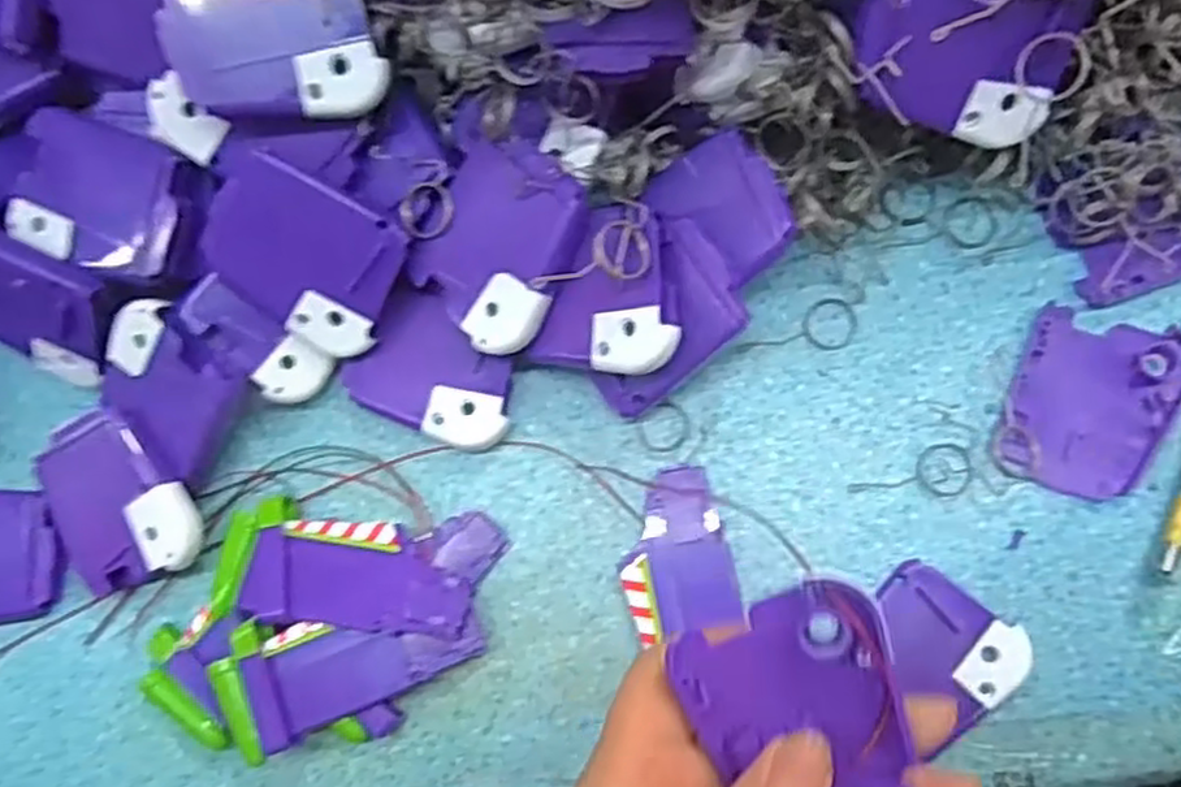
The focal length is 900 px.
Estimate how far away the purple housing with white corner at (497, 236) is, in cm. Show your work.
Opposite edges: (549, 157), (458, 328)
Physical size ≈ 6.4 cm
Size in pixels = √((549 - 458)² + (328 - 157)²) = 194 px
Depth = focal length × physical size / size in pixels = 900 × 6.4 / 194 = 29.7 cm
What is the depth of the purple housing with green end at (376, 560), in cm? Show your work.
Opposite edges: (221, 558), (485, 575)
Physical size ≈ 9.2 cm
Size in pixels = √((485 - 221)² + (575 - 558)²) = 265 px
Depth = focal length × physical size / size in pixels = 900 × 9.2 / 265 = 31.2 cm
